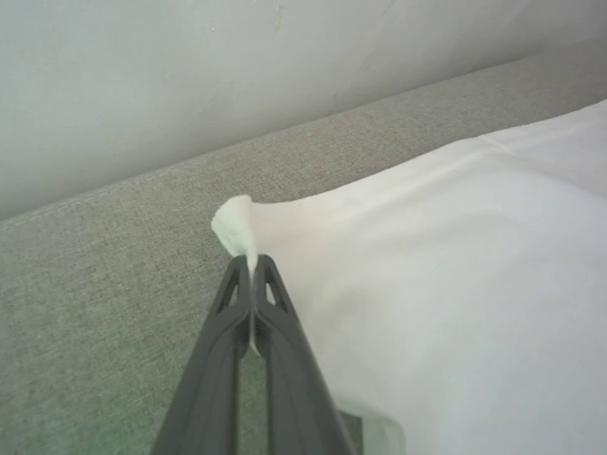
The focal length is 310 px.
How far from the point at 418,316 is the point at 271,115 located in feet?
0.615

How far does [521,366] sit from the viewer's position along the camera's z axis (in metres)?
0.135

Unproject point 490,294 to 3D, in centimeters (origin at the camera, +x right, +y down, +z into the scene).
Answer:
(8.4, 3.0, 15.1)

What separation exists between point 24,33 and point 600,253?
300 mm

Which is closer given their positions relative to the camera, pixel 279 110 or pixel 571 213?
pixel 571 213

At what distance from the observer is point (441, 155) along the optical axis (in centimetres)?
20.4

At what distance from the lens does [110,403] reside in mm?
103

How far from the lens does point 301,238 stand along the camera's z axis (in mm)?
154

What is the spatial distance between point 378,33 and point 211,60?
0.124 m

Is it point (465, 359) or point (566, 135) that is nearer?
point (465, 359)

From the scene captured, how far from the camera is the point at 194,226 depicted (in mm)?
151

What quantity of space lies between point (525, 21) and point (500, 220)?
0.247 m

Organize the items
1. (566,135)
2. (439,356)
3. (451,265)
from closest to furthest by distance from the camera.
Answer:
(439,356) < (451,265) < (566,135)

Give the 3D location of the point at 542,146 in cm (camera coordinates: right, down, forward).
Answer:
(16.0, -5.5, 22.4)

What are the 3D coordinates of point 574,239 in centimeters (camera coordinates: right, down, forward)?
(14.1, 0.6, 17.6)

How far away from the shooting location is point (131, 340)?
4.56 inches

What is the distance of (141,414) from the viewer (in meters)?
0.104

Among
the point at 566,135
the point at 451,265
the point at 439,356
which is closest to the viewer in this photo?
the point at 439,356

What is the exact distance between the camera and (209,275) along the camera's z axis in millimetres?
137

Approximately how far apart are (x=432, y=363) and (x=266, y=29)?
0.194 metres

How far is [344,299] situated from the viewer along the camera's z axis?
141 millimetres

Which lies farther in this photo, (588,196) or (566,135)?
(566,135)

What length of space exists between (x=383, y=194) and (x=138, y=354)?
0.469ft
